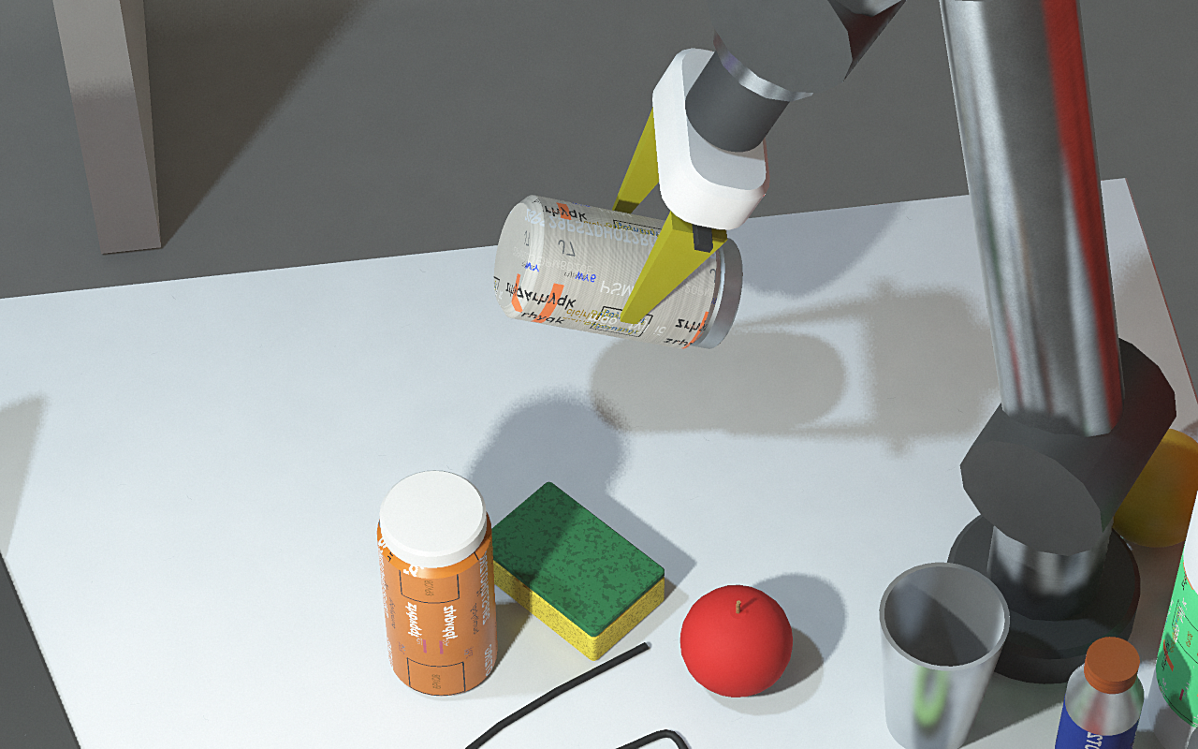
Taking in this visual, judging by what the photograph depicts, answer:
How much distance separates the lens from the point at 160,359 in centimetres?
208.7

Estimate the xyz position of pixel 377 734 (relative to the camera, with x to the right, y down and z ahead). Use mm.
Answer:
(-132, 214, 1910)

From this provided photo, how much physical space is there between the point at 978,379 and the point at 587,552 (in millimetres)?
300

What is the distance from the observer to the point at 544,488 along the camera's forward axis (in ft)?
6.500

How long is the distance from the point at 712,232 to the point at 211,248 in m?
1.281

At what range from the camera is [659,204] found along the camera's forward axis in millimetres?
3086

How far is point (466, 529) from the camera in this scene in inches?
71.63

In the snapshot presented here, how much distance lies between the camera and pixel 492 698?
6.317 feet

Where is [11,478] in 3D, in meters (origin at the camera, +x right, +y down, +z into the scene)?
(-0.371, 0.066, 2.028)

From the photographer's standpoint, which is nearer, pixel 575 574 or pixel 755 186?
pixel 755 186

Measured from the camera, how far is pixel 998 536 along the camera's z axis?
189.4 centimetres

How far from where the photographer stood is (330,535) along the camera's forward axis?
200.0 cm

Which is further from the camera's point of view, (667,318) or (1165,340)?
(1165,340)

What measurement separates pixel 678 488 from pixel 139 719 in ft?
1.200

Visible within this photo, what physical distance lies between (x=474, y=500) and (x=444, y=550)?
3.8cm

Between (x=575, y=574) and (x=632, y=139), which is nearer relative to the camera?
(x=575, y=574)

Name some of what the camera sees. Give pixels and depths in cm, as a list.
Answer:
- bottle (1103,698): 181.3 cm
- sponge (574,571): 194.3 cm

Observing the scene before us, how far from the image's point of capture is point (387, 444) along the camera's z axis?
204.4 cm
